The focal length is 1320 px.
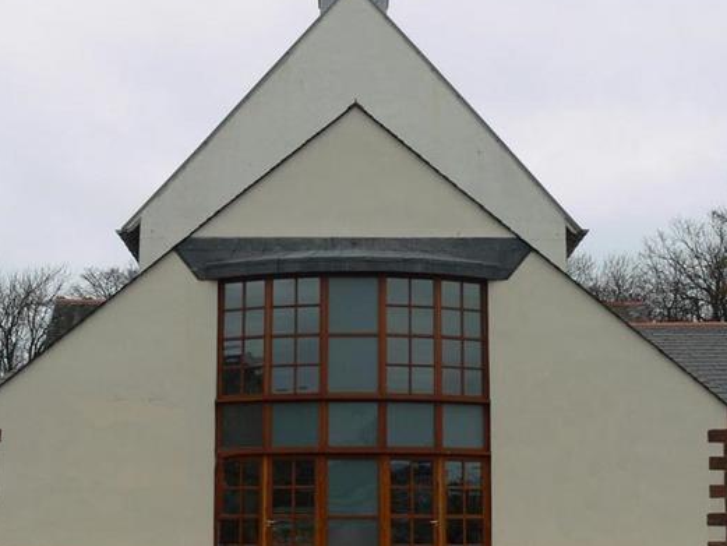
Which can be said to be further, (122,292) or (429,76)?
(429,76)

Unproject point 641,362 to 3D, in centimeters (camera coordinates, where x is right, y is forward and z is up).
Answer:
(375, 1795, -121)

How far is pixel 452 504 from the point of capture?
1751cm

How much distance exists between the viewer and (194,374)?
1799 centimetres

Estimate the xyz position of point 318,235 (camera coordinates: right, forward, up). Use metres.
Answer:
(-0.63, 18.69, 0.53)

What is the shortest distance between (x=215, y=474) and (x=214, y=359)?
1541 millimetres

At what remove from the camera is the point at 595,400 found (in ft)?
58.9

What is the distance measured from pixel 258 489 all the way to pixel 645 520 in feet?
16.9

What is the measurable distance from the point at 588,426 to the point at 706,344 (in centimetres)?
710

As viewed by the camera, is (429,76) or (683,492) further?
(429,76)

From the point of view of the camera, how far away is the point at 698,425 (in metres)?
17.8

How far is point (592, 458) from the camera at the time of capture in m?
17.8

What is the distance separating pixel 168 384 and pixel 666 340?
10.2 metres

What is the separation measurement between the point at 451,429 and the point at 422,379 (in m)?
0.79

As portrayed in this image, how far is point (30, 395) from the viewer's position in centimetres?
1811

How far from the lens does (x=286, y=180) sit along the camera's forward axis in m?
18.8

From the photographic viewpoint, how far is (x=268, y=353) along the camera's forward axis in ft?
57.9

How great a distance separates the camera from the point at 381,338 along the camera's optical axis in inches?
690

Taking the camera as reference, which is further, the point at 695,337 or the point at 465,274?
the point at 695,337

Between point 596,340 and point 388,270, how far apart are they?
3032 millimetres

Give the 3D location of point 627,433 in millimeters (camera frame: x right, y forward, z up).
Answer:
(3544, 17859, -2157)
